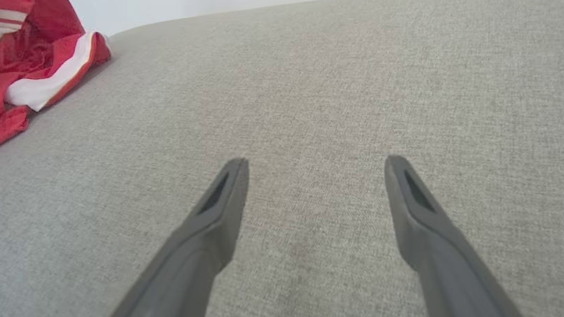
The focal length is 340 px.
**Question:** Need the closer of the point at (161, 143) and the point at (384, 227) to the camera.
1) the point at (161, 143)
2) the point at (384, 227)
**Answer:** 2

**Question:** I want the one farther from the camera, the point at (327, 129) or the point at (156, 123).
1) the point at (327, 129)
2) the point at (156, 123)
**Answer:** 2

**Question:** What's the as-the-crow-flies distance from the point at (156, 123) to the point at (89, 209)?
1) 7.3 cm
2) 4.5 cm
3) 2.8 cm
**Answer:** 1

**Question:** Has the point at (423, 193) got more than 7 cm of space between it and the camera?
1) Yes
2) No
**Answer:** 1

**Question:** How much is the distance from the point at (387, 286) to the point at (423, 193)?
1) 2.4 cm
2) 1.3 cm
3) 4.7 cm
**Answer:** 3

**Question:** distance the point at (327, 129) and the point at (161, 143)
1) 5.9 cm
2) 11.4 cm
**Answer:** 2

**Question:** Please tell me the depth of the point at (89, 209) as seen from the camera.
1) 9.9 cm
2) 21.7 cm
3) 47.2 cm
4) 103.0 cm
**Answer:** 2

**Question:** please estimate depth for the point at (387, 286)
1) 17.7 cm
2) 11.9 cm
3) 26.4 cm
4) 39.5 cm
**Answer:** 2

